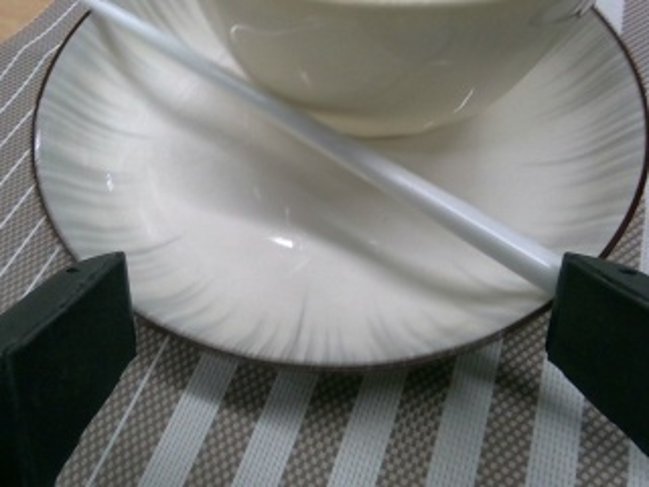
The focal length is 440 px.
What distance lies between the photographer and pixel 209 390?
4.79 inches

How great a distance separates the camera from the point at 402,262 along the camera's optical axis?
0.131m

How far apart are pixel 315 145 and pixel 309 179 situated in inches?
0.45

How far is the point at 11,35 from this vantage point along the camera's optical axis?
0.642ft

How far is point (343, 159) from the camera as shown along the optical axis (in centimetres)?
14.3

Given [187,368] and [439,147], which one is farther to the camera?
[439,147]

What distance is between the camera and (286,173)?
5.81 inches

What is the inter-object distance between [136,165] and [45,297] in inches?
3.48

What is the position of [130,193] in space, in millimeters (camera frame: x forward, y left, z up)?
(138, 62, 16)

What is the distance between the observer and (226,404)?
0.120 metres

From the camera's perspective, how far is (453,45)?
92 millimetres

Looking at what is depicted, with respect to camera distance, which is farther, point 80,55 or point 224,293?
point 80,55

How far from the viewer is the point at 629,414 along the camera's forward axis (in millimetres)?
76

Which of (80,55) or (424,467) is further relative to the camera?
(80,55)

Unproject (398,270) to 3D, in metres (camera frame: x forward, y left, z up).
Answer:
(0.130, -0.021, -0.008)

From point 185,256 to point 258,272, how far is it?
2.3 cm

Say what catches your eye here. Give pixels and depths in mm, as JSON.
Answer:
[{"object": "saucer", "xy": [205, 234], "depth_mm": 136}]

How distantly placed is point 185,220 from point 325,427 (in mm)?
74
